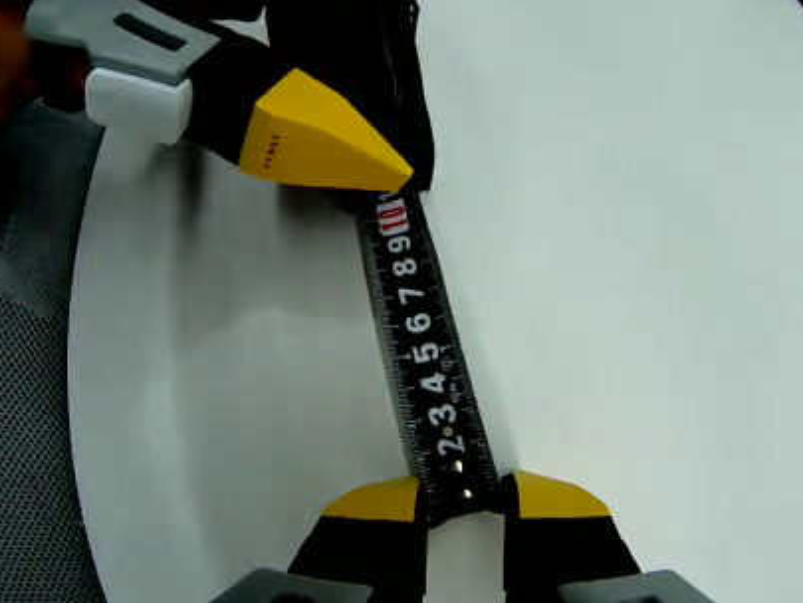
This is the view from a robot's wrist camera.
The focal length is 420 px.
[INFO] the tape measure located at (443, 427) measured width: 2.2 cm
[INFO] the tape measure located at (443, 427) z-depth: 11.0 cm
